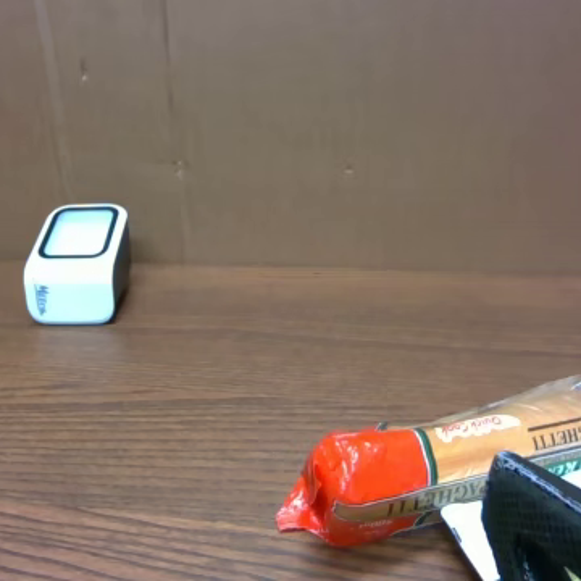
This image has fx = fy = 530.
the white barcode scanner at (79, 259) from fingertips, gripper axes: left by 0.148 m / down by 0.116 m / forward by 0.407 m
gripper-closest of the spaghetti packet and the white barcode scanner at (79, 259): the spaghetti packet
